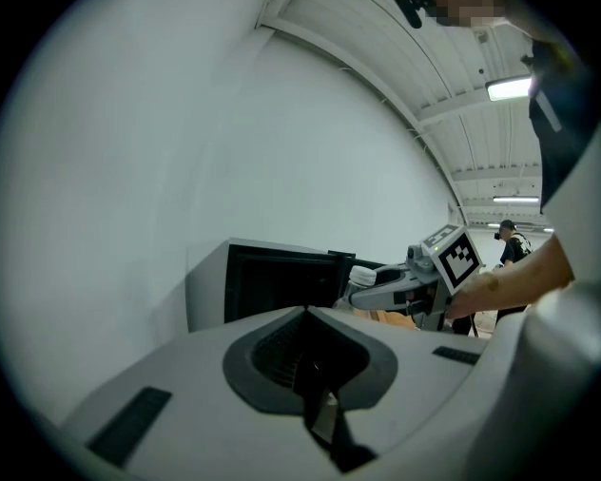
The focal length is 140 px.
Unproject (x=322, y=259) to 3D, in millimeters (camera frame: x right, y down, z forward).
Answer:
(71, 59, 451)

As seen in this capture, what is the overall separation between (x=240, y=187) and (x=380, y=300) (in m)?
0.683

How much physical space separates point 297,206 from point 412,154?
1801 mm

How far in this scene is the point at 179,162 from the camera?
1.473 feet

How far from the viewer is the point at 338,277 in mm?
475

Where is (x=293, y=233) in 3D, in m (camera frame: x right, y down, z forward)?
(-0.038, -0.038, 0.762)

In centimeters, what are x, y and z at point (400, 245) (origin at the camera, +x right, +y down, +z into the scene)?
(101.4, 5.6, 128.0)

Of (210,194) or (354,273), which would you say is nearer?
(354,273)

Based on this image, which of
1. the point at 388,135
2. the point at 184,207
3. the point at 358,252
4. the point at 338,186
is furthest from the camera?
the point at 388,135

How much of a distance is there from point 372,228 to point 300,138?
81.7 centimetres

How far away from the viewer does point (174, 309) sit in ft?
1.527

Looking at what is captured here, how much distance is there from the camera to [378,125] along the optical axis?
1055mm

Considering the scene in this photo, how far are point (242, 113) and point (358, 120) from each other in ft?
3.029

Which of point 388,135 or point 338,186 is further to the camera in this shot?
point 388,135

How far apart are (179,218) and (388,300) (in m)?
0.714

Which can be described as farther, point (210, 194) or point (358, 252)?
point (358, 252)

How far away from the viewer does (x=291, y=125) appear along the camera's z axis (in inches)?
27.72

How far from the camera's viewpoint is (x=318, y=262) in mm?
441

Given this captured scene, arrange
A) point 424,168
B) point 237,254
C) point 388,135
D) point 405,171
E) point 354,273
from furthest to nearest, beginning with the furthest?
1. point 424,168
2. point 405,171
3. point 388,135
4. point 237,254
5. point 354,273

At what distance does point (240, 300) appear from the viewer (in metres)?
0.334

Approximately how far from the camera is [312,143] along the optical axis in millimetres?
773

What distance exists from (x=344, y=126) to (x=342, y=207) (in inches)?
25.08

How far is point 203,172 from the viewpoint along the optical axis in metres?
0.532
